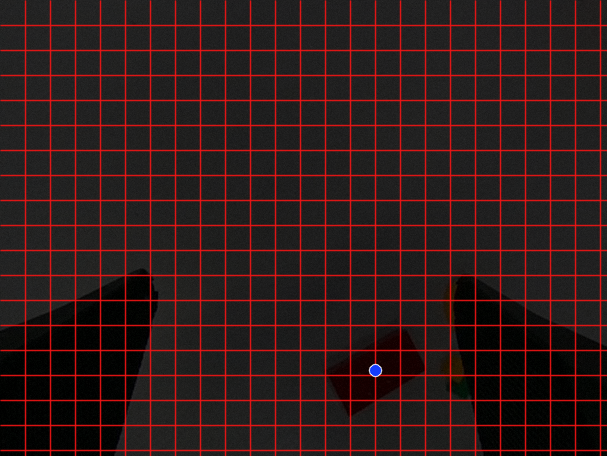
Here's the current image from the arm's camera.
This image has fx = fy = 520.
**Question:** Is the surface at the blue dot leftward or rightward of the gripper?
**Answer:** Right.

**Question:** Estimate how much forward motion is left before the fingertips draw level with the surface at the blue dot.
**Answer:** 2.6 in.

